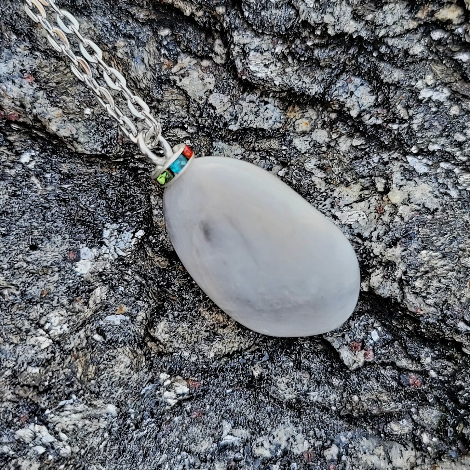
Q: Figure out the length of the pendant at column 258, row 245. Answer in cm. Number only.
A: 3.0
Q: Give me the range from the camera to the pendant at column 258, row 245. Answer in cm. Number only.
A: 7.4
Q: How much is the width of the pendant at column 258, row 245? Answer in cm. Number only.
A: 1.8
